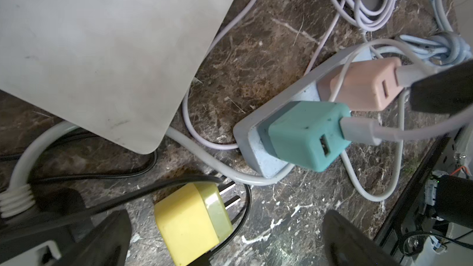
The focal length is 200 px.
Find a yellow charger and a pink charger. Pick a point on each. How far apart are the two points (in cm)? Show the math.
Yellow charger: at (194, 225), depth ≈ 13.2 cm
Pink charger: at (370, 89), depth ≈ 13.7 cm
Difference in the image plane ≈ 14.9 cm
Depth difference = 13.7 - 13.2 = 0.5 cm
Distance = sqrt(difference in the image plane^2 + depth difference^2) = sqrt(14.9^2 + 0.5^2) = 14.9 cm
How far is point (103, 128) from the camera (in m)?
0.117
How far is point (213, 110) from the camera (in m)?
0.166
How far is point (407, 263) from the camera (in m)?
0.281
